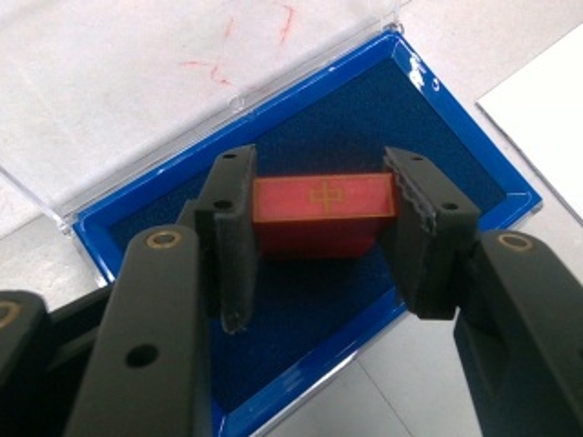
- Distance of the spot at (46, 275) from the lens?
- ~13.1 centimetres.
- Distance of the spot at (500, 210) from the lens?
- ~13.4 centimetres.
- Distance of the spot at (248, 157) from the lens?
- ~10.6 centimetres.
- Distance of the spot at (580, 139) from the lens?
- ~16.0 centimetres.
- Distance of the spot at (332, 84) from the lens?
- ~14.0 centimetres.
